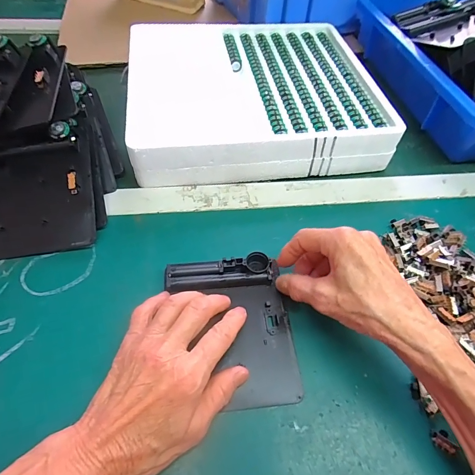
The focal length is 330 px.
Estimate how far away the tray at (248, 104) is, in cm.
46.7
